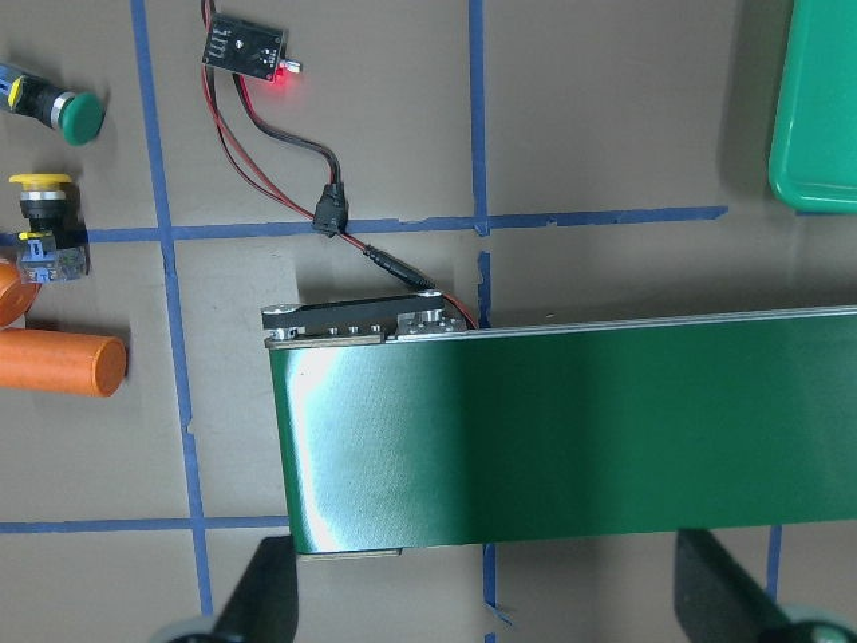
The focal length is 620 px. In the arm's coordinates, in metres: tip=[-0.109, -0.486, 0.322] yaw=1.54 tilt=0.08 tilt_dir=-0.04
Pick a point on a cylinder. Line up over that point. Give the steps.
Cylinder: pixel (40, 361)
Spot straight below the gripper: (451, 336)
Offset right in the image ~ -0.303 m
Offset up in the image ~ -0.024 m
Image right, in the arm's axes = (cos(yaw), sin(yaw)) = (cos(1.54), sin(1.54)) = (0.031, 1.000)
Image up, in the arm's axes = (-sin(yaw), cos(yaw)) = (-1.000, 0.031)
Move = offset right * image right + offset up * image up = -0.303 * (0.031, 1.000) + (-0.024) * (-1.000, 0.031) = (0.015, -0.304) m
Target = tip + move = (-0.109, -0.486) + (0.015, -0.304) = (-0.094, -0.790) m
Distance to move = sqrt(0.015**2 + (-0.304)**2) = 0.304 m
Already lined up (within 0.02 m)? 0.304 >= 0.02, so no
